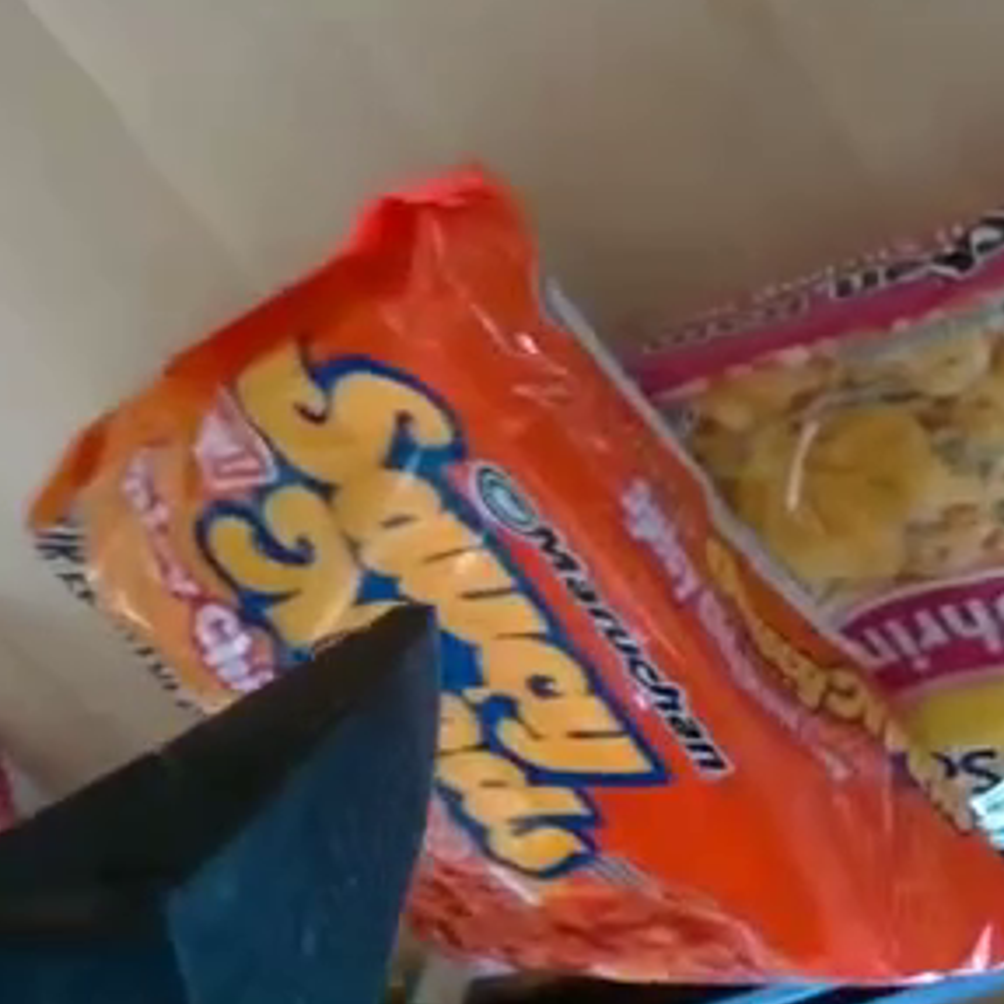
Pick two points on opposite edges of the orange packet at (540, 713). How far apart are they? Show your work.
True size ~ 11.8 cm
Endpoints: (233, 323), (748, 977)
Size in the image = sqrt((748 - 233)**2 + (977 - 323)**2) = 832 px
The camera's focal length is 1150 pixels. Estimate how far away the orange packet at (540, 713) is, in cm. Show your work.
Distance = focal length * true size / size in the image = 1150 * 11.8 / 832 = 16.3 cm
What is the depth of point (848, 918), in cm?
16.1
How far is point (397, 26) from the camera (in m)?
0.165
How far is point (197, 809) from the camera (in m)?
0.068
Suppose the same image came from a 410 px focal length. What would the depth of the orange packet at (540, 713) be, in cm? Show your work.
Distance = focal length * true size / size in the image = 410 * 11.8 / 832 = 5.8 cm
